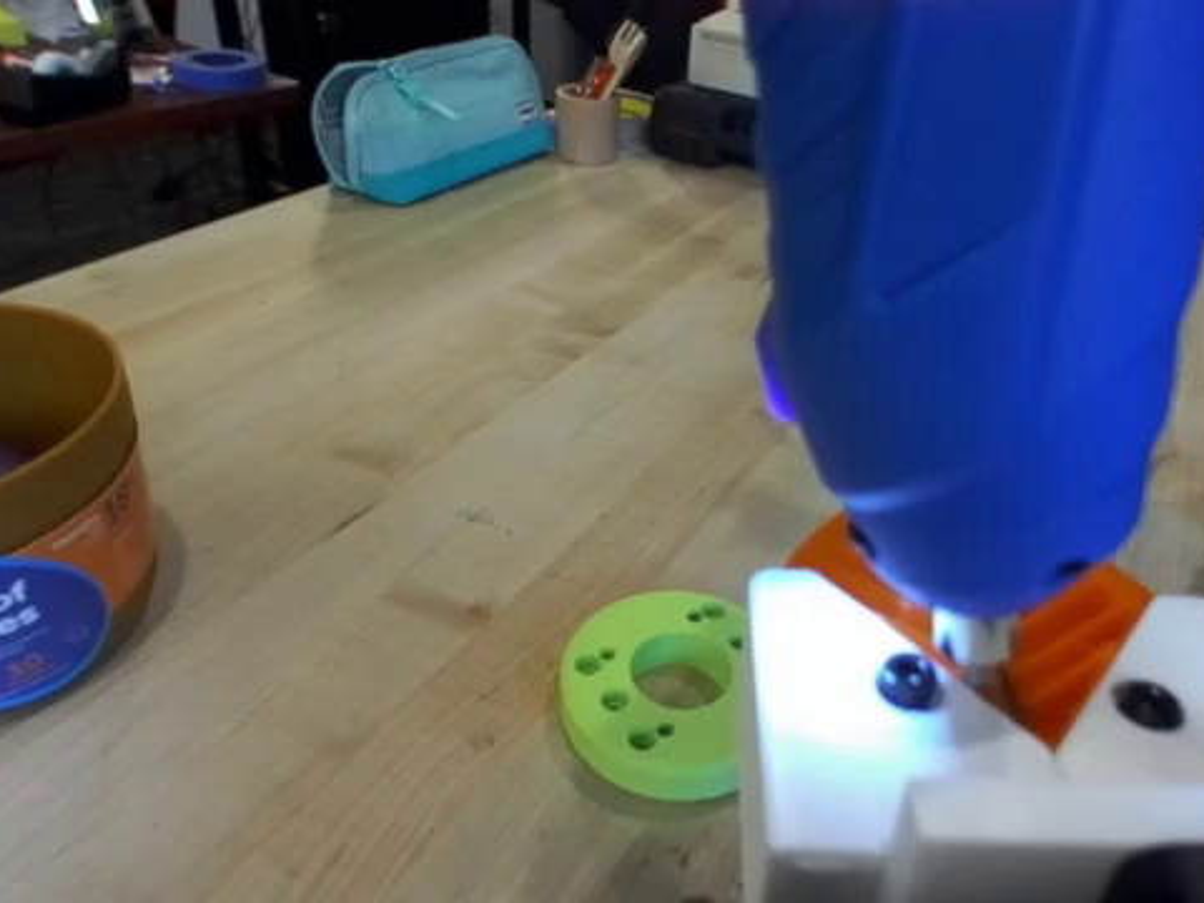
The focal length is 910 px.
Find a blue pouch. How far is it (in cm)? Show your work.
Position in the image: (435, 114)
Edge pixels: (418, 51), (445, 189)
Size in the image = √((445 - 418)² + (189 - 51)²) = 141 px
True size ≈ 11.2 cm
Depth = focal length · true size / size in the image = 910 · 11.2 / 141 = 72.3 cm
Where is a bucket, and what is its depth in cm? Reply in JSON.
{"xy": [16, 543], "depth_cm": 28.5}
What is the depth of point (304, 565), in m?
0.394
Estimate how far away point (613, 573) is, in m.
0.409
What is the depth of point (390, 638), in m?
0.366
